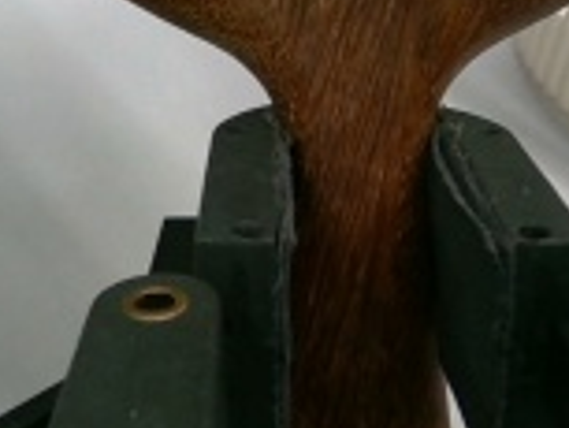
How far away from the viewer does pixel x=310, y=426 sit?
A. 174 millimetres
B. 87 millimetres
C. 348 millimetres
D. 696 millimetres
B
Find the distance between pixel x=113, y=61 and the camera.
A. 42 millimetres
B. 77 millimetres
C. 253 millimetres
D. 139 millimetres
C
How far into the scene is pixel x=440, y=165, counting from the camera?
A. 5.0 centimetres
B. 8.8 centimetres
B
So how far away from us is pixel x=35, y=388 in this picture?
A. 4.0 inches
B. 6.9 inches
B
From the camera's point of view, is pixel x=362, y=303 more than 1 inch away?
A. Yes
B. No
A
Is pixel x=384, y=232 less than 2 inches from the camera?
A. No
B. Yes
A
